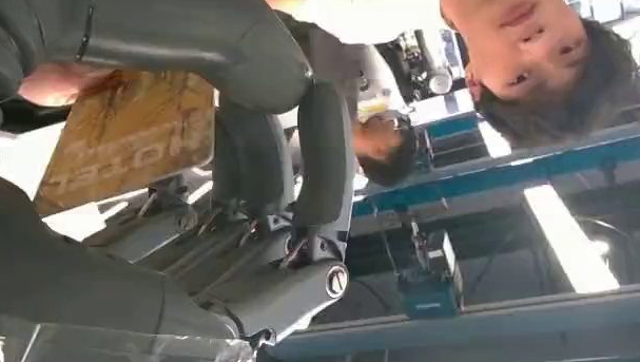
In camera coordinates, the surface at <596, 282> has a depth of 2.176 m.
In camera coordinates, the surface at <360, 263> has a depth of 3.570 m.
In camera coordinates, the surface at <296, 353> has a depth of 2.699 m.
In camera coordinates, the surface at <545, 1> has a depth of 0.569 m.
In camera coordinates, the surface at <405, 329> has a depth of 2.504 m.
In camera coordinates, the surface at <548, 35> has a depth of 0.564 m.
